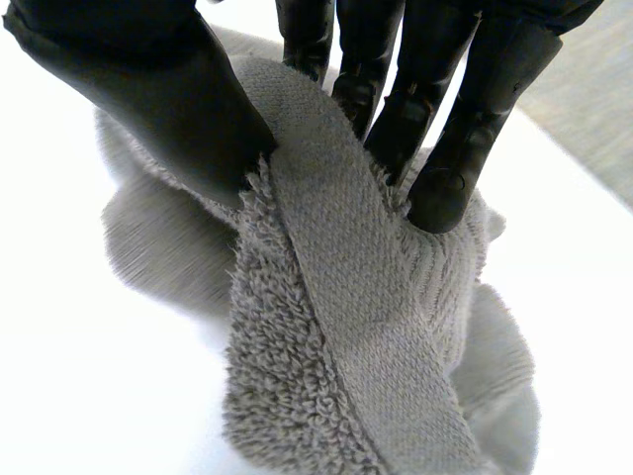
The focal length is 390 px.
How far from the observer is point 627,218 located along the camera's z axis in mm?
550

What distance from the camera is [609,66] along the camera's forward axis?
0.581 m

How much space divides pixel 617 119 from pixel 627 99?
2.8 cm

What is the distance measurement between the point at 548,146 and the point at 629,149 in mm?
104

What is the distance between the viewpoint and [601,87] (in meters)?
0.591

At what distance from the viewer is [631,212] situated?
0.573 m

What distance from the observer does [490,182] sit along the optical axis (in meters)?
0.497

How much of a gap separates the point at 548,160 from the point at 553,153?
3.3 cm

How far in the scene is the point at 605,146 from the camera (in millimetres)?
594

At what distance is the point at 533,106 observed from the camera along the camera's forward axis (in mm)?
675

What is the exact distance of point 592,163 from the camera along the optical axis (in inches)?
23.98

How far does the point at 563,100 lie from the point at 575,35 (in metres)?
0.099

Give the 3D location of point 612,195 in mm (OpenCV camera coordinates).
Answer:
(457, -59, 588)

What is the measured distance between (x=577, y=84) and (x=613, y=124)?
8.7 centimetres

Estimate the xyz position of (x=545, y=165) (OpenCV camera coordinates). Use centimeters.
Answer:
(34.6, -10.2, 57.6)

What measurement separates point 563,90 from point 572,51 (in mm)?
58

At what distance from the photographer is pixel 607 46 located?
581mm

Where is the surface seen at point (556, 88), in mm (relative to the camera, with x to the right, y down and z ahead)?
(404, -242, 641)
